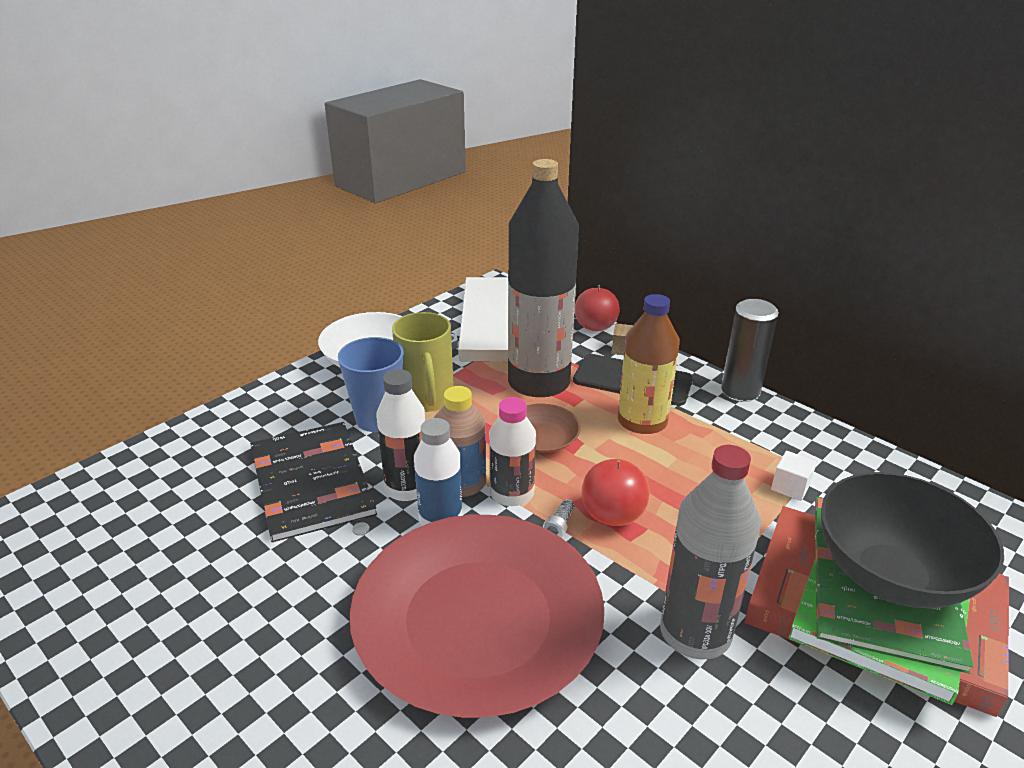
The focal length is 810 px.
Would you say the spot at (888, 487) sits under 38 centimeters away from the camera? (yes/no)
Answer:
No
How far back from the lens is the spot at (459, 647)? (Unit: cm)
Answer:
76.2 centimeters from the camera.
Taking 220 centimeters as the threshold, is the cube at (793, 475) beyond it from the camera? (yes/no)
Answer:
No
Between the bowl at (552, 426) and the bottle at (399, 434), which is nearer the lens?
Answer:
That's the bottle.
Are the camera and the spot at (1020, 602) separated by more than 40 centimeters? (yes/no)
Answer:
Yes
